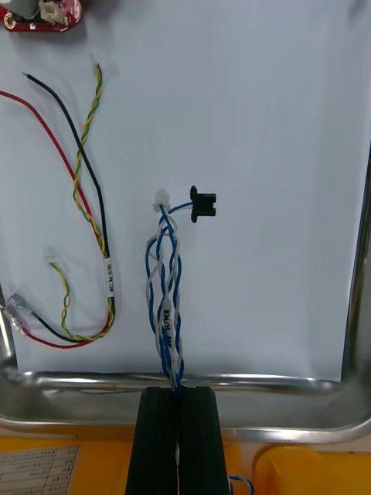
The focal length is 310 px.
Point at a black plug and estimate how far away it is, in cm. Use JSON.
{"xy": [201, 205], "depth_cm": 16.2}
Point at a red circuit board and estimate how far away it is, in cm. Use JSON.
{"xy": [71, 19], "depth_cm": 13.1}
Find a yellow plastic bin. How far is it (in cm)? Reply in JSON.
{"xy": [274, 469], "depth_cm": 21.1}
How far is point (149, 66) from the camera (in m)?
0.144
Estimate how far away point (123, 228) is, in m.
0.171
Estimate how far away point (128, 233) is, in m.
0.172
